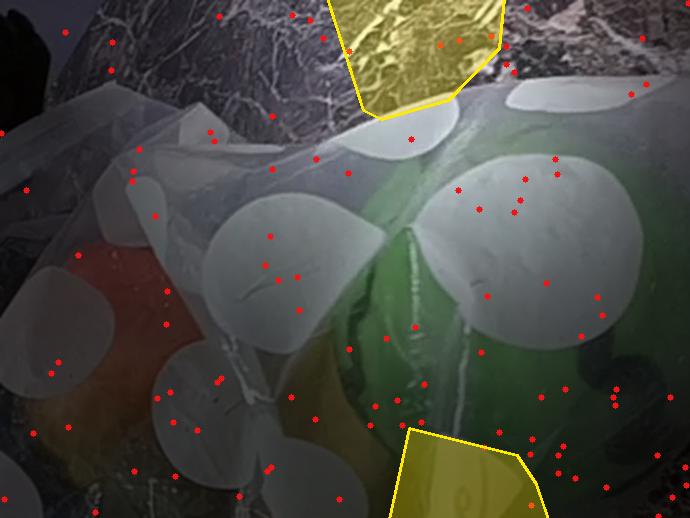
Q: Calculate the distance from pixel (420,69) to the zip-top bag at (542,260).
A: approx 176 mm
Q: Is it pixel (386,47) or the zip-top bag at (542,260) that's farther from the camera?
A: My answer is pixel (386,47).
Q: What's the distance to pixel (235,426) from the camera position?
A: Somewhere near 126 mm.
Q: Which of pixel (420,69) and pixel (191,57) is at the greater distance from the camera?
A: Farther: pixel (191,57)
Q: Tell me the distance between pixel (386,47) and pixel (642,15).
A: approx 112 mm
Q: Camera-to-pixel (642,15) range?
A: Pixel (642,15) sits about 190 mm away.
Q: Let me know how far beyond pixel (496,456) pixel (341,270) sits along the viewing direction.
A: About 23 mm.
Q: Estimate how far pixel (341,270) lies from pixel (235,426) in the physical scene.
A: ~39 mm
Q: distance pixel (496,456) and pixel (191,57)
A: About 371 mm, straight-line.
